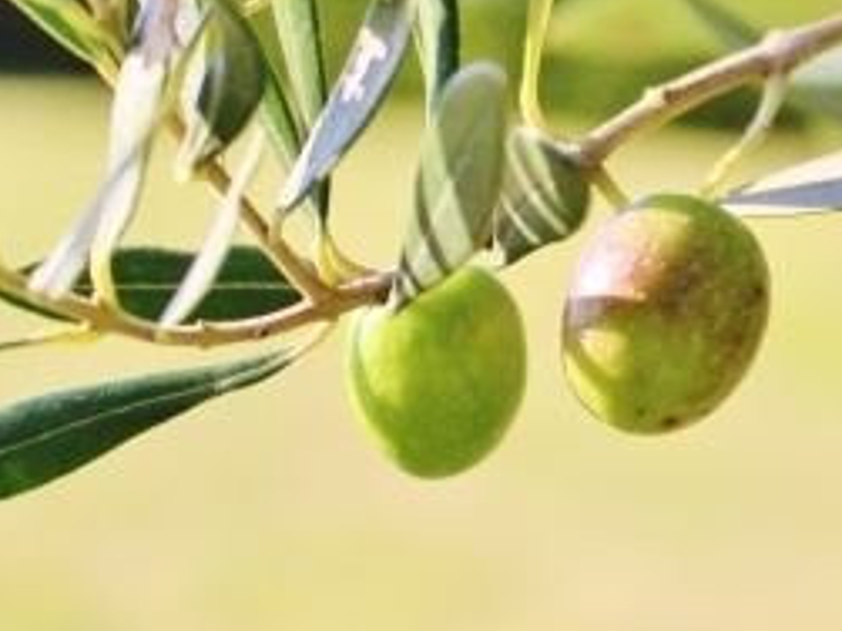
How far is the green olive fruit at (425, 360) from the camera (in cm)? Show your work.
Edges: (455, 271), (455, 476)
Actual size ≈ 2.5 cm
Size in pixels = 476 - 271 = 205 px
Focal length ≈ 2220 px
Distance = focal length × actual size / size in pixels = 2220 × 2.5 / 205 = 27.1 cm
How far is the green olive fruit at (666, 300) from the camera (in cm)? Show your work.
Edges: (666, 193), (666, 434)
Actual size ≈ 2.8 cm
Size in pixels = 434 - 193 = 241 px
Distance = focal length × actual size / size in pixels = 2220 × 2.8 / 241 = 25.8 cm
